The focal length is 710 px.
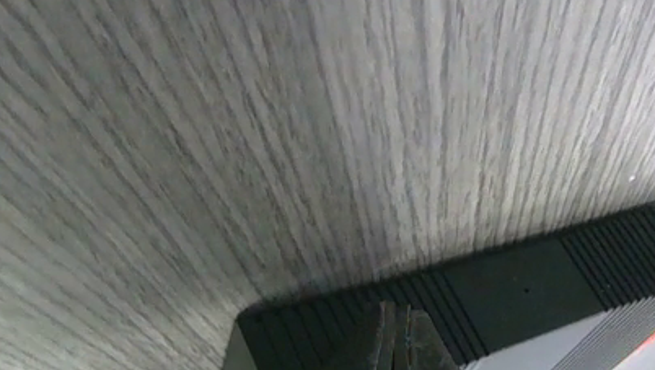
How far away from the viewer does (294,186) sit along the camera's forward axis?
0.118 meters

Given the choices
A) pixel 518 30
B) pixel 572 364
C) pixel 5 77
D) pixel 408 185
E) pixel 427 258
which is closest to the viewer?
pixel 5 77

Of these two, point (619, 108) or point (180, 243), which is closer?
point (180, 243)

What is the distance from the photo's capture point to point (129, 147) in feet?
0.312

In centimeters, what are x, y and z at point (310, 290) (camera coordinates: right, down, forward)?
(-0.3, 2.3, 15.3)

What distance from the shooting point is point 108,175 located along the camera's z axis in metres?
0.098

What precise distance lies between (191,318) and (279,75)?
63mm

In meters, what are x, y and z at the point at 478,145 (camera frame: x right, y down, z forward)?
(0.029, -0.007, 0.133)

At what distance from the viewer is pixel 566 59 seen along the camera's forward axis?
12.1 centimetres

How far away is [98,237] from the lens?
0.352ft

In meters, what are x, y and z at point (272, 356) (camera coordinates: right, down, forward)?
(-0.011, 0.035, 0.145)

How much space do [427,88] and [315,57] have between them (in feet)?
0.078

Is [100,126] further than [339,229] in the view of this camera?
No

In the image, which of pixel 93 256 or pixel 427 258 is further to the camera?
pixel 427 258

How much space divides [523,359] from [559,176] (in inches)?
1.85

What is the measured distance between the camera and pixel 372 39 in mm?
97

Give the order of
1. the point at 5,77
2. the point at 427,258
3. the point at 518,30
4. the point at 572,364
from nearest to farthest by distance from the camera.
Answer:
the point at 5,77, the point at 518,30, the point at 427,258, the point at 572,364

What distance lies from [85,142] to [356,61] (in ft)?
0.121

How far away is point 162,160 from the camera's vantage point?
10.0 cm

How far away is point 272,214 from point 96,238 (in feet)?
0.094

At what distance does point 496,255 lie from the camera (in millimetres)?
174

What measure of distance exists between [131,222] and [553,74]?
0.075 m

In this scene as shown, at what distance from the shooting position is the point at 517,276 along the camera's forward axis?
6.78 inches
